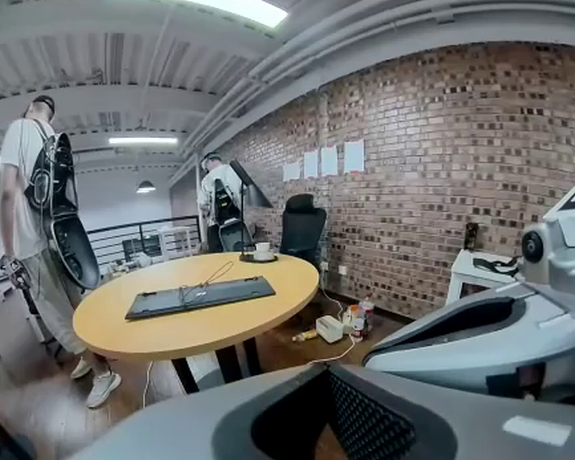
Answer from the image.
The camera sees the point at [298, 84] at a depth of 7.7 feet.
The camera's distance to the keyboard near [202, 297] comes out to 1.8 feet.
Looking through the camera, the point at [294, 98] is about 7.9 feet away.
The distance separating the keyboard near [202, 297] and the point at [294, 98] is roughly 8.6 feet.
The point at [351, 179] appears at a camera distance of 6.1 feet.
Between the point at [292, 89] and the point at [259, 346], the nearer to the camera turns out to be the point at [259, 346].
The nearer to the camera, of the point at [279, 259] and the point at [303, 284], is the point at [303, 284].
